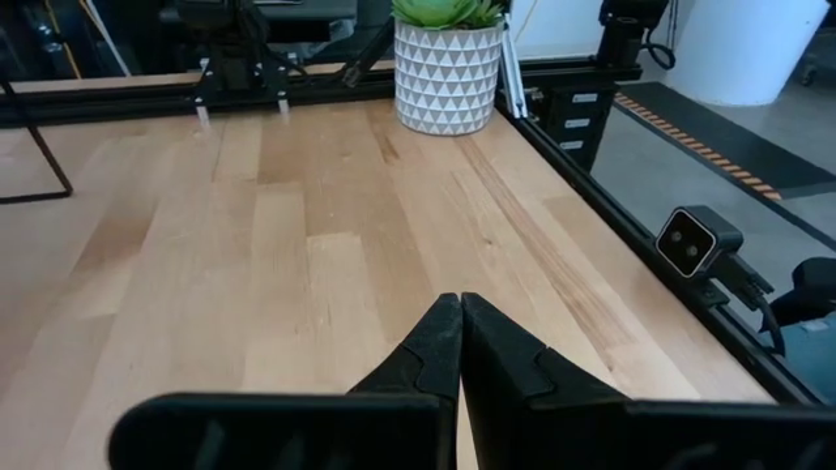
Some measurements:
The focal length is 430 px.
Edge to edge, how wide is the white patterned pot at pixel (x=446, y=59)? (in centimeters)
about 12.3 centimeters

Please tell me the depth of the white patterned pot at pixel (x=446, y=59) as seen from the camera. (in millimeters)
about 472 millimeters

